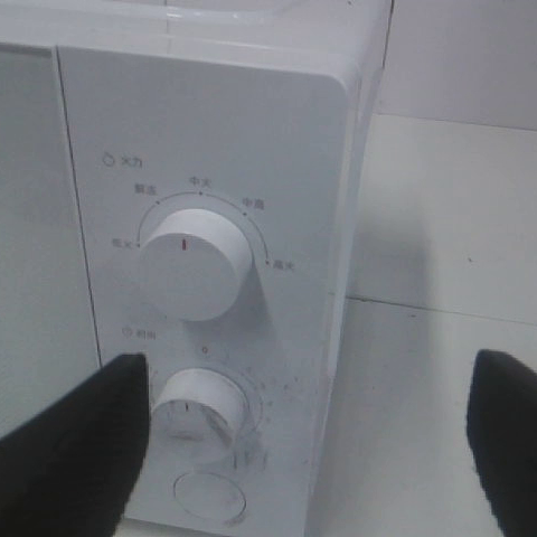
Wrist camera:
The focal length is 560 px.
I want to know how far the microwave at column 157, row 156 is from the camera. Report lengths in centimetres. Use a full sentence.
Looking through the camera, the microwave is about 18.7 cm away.
For the fingers to point straight at the microwave, how much horizontal and vertical travel is needed, in centimetres? Use a full sentence.
Centering the claw on the microwave means moving it 4.9 cm to the left and 3.4 cm up.
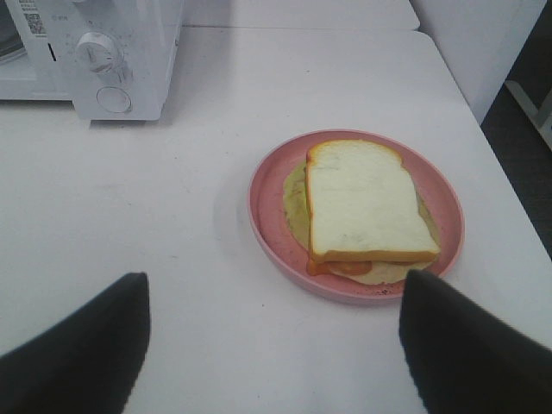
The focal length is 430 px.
I want to know how far the pink plate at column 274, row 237 is from the camera. Report lengths in centimetres. Use a full sentence.
Looking through the camera, the pink plate is about 42.7 cm away.
For the fingers to point straight at the microwave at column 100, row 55, how much horizontal and vertical travel is needed, in centimetres? Use a full sentence.
Centering the claw on the microwave means moving it 16.3 cm to the left and 4.4 cm up.
